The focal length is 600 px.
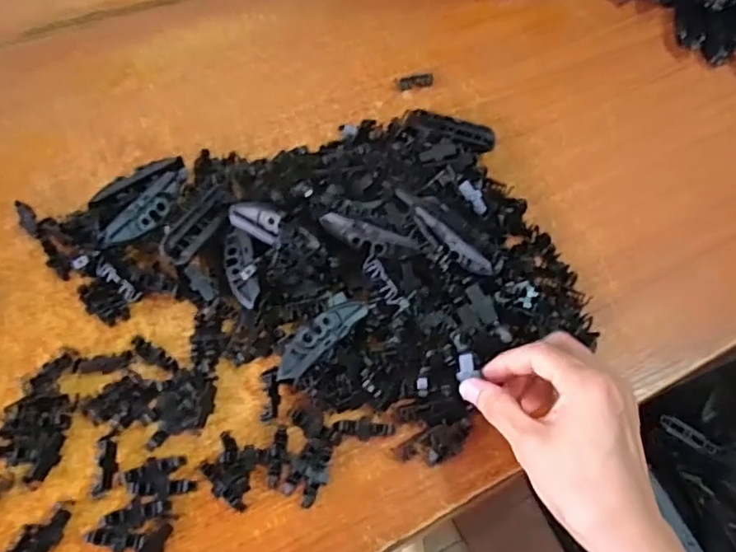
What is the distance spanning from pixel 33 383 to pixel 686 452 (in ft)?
2.34

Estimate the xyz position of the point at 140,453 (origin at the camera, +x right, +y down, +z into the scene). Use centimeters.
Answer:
(-12.8, 10.0, 33.6)

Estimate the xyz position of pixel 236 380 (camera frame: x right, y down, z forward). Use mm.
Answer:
(-80, 64, 365)

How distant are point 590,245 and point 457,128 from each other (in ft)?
0.44

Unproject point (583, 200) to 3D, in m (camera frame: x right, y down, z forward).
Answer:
(0.167, -0.059, 0.464)

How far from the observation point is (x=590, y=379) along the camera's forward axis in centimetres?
30.0

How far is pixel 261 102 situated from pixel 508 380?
308 mm

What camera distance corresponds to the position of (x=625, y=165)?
49.1 centimetres

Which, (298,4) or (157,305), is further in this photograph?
(298,4)

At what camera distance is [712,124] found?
52.6 cm

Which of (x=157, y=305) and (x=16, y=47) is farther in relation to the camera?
(x=16, y=47)

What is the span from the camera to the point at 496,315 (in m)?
0.38

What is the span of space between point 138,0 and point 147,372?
39.2 centimetres

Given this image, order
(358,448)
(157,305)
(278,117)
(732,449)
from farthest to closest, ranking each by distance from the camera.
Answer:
(732,449), (278,117), (157,305), (358,448)

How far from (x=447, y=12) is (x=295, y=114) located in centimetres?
19.8

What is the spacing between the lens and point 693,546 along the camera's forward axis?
1.998 ft

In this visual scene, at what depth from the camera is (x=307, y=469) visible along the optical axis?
33.5cm

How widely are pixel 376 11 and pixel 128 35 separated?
9.02 inches

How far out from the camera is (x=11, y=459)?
1.066ft

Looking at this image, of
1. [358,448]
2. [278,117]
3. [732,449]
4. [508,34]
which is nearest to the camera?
[358,448]

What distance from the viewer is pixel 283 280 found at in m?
0.38

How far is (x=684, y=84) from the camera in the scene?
0.55 meters

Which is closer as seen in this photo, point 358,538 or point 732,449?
point 358,538
